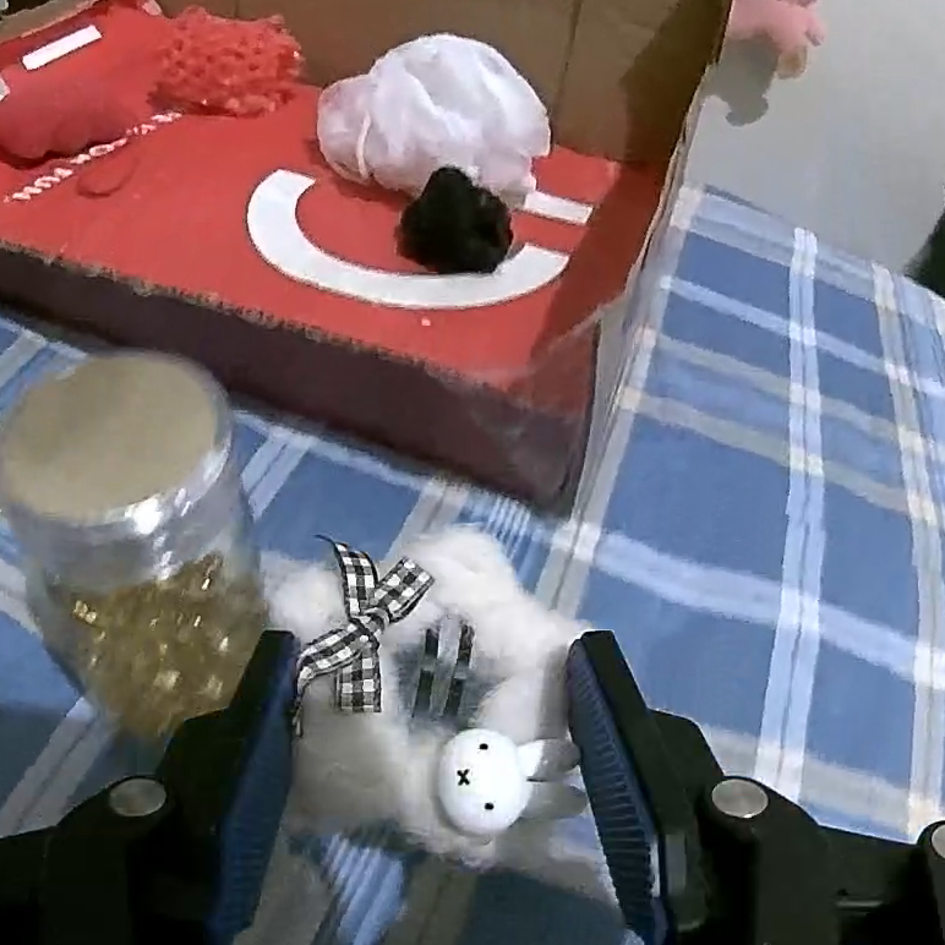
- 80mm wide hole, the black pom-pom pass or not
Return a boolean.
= true
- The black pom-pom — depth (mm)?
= 266
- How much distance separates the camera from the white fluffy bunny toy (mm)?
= 114
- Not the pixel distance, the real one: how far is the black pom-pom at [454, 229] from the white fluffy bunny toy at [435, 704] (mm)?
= 195
